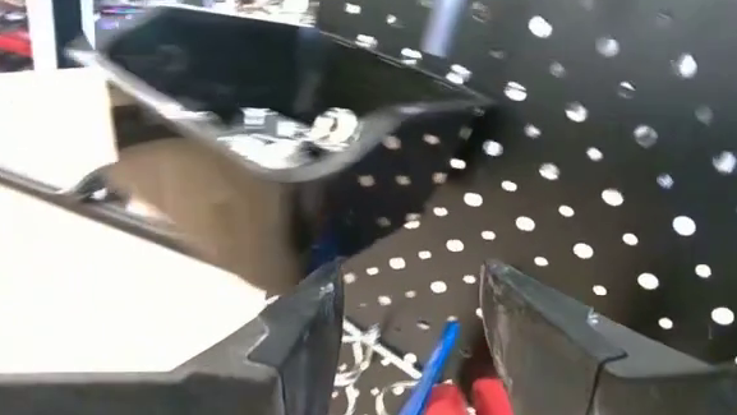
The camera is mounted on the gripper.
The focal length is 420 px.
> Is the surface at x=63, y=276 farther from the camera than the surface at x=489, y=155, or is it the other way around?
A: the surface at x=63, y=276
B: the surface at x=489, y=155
A
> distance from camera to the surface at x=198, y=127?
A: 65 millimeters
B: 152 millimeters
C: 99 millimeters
C
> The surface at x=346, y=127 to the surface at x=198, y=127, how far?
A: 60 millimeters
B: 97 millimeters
A
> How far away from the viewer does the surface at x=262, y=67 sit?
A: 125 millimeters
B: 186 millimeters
B
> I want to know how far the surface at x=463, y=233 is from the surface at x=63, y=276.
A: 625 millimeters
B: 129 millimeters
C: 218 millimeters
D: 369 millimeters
D
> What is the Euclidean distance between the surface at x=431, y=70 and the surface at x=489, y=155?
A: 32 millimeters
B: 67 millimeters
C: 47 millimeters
C
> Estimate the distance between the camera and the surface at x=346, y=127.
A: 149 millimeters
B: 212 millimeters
A
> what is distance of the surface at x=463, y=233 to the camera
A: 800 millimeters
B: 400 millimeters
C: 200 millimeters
C
